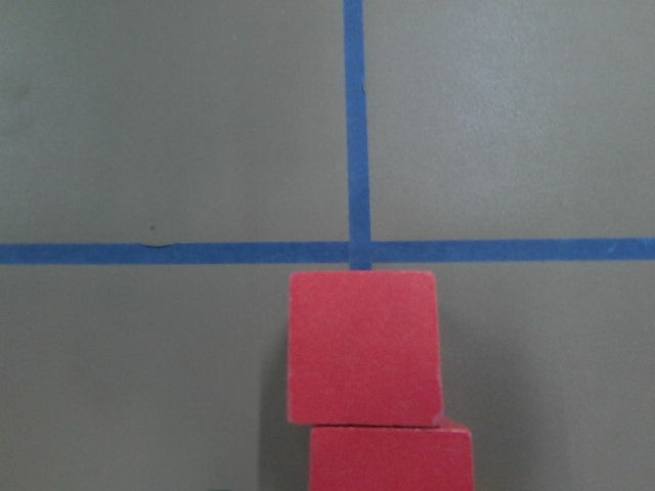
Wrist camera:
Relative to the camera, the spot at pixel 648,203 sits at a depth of 8.3 inches.
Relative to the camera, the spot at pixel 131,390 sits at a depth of 8.2 inches.
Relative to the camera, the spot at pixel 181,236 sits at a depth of 8.8 inches.
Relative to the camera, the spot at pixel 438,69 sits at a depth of 9.2 inches.
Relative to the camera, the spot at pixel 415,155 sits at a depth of 8.8 inches.
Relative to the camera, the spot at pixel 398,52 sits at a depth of 9.3 inches.
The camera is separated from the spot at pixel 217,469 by 7.8 inches.
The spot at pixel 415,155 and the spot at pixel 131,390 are 6.6 inches apart.
